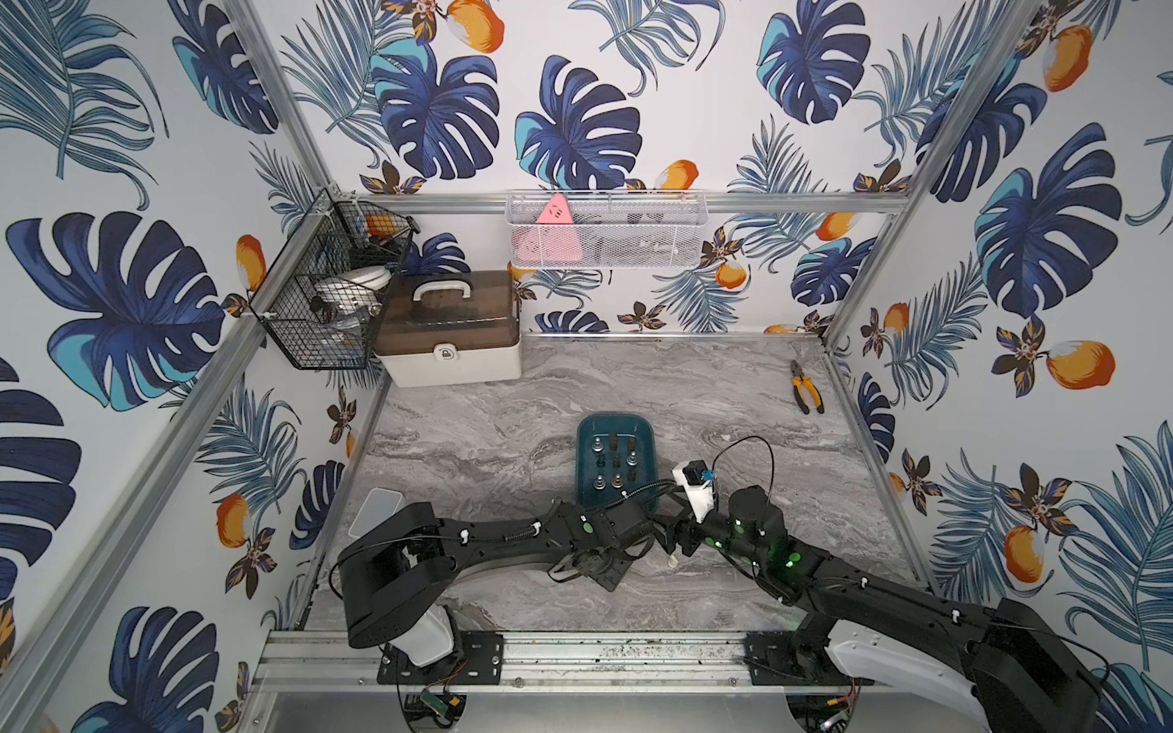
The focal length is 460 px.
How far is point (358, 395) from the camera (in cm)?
109.2
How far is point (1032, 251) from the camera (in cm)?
69.4
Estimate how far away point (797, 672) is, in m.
0.737
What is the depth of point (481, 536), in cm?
49.7
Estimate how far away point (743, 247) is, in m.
1.060
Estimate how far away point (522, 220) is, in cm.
96.1
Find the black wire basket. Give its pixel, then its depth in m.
(319, 299), 0.860 m
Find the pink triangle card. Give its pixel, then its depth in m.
(555, 229), 0.942 m
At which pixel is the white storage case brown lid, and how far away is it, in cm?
(444, 327), 104.1 cm
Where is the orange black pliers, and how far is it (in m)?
(801, 383), 1.132 m
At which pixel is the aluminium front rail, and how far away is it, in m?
(685, 661), 0.772 m
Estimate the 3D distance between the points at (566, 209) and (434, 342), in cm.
40.6
